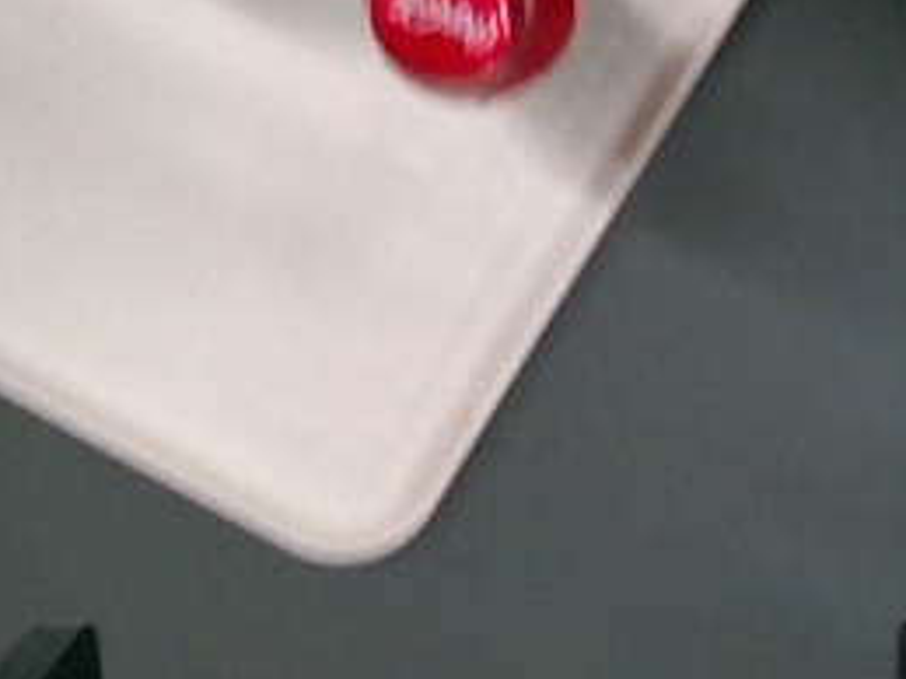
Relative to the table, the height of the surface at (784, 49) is zero millimetres.
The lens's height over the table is four hundred thirty-five millimetres.
